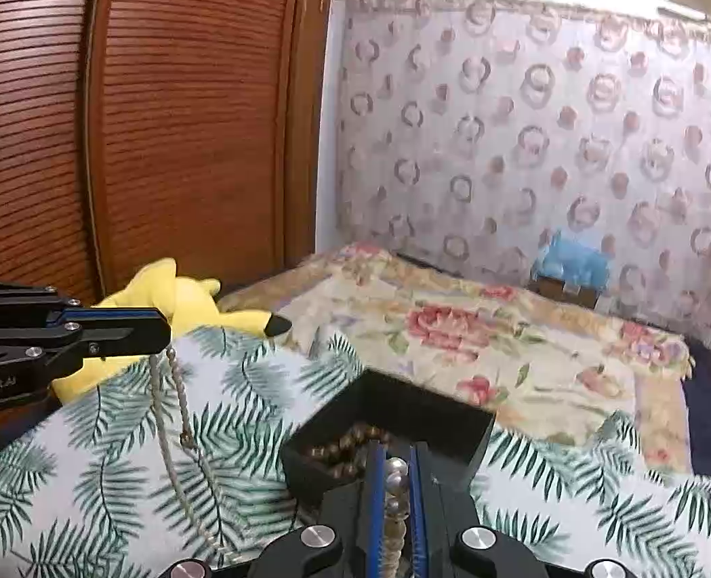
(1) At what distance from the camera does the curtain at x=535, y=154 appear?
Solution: 1.84 meters.
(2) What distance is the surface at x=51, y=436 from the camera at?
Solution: 0.35 meters.
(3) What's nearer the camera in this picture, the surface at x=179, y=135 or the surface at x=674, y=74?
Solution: The surface at x=179, y=135.
